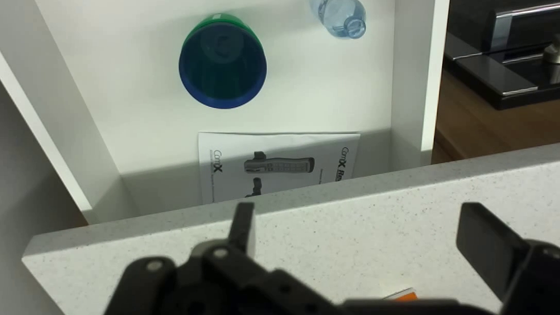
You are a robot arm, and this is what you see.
Query: What depth would a depth sensor at the camera report for the surface at (x=452, y=27)?
Options: 929 mm | 652 mm | 457 mm
Result: 652 mm
Query: How far into the scene is the surface at (x=556, y=81), counting from the camera?
Options: 473 mm | 881 mm
Result: 473 mm
Query: The surface at (x=351, y=239) vs the surface at (x=188, y=185): is the first one nearer the camera?
Options: Yes | No
Result: Yes
